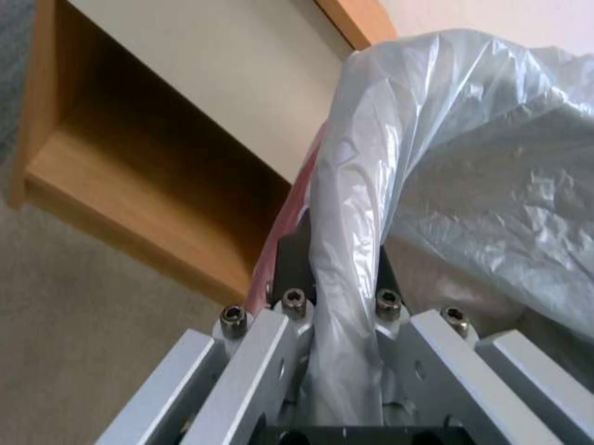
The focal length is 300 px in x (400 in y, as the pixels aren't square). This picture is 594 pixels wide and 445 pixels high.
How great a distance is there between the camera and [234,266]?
55.0cm

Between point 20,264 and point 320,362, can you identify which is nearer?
point 320,362

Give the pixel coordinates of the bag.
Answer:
(346,290)

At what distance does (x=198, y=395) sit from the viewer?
3.11 inches

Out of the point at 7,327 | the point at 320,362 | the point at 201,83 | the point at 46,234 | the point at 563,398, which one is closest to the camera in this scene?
the point at 563,398

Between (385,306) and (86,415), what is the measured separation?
449 mm

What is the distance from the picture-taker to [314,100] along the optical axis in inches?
12.78

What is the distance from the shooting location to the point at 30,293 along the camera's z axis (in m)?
0.393

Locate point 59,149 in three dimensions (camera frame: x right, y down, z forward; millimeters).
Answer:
(-337, -78, 421)

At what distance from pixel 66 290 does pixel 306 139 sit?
374mm

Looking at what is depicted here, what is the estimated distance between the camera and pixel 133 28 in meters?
0.286

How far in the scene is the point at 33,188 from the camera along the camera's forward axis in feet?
1.338

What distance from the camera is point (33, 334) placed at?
1.250 feet

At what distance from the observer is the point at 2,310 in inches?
14.56

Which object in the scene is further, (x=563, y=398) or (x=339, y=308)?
(x=339, y=308)

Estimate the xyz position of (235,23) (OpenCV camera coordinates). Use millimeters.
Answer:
(-59, -141, 282)

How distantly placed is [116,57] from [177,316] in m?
0.382

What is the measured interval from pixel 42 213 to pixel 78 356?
0.168 meters
